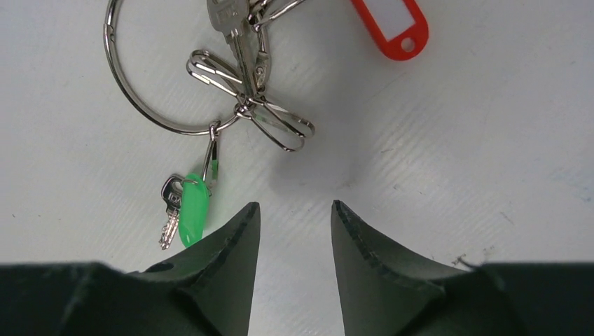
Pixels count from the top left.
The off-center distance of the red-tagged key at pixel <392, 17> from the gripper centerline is 0.04 meters right.
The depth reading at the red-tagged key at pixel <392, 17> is 0.13 meters.
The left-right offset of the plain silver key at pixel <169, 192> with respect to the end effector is 0.07 meters left.
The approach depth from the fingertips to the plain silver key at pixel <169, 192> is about 0.02 meters.
